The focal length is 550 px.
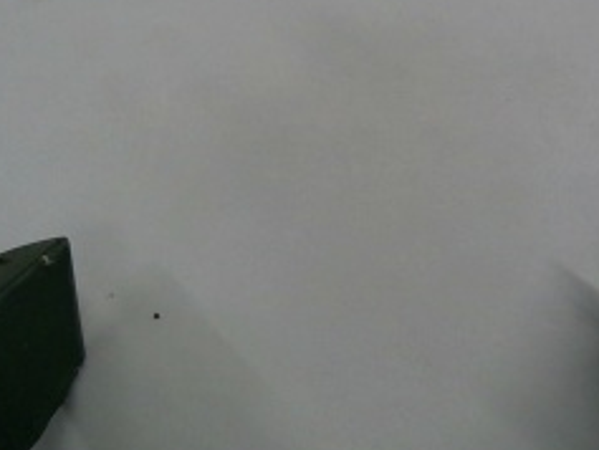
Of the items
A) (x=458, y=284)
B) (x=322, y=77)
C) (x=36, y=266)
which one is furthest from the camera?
(x=322, y=77)

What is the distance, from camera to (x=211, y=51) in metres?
0.127

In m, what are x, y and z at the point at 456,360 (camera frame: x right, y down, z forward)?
(0.027, 0.024, 0.096)

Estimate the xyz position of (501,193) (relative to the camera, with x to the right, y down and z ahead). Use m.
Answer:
(0.041, -0.006, 0.110)

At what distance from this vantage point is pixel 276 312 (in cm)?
10.0

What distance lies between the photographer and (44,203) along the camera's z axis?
0.360 ft

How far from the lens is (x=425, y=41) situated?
0.127 meters

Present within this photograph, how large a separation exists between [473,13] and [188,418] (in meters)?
0.110

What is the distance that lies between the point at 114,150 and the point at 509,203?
81 mm

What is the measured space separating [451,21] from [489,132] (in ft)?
0.105

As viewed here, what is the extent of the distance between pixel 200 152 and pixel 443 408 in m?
0.068

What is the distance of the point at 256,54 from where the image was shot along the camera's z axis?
12.6 centimetres

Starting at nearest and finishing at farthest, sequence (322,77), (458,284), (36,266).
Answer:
(36,266) < (458,284) < (322,77)

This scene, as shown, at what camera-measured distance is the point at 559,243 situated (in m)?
0.105

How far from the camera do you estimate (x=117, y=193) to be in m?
0.111

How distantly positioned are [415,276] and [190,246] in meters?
0.043

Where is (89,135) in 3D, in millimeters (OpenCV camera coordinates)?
(-45, -19, 117)

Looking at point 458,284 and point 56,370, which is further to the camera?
point 458,284

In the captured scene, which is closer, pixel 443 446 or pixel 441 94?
pixel 443 446

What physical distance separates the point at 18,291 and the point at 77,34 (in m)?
0.082

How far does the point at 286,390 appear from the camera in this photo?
0.094 meters

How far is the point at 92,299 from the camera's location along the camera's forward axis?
0.101 meters

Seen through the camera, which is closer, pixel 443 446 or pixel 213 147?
pixel 443 446
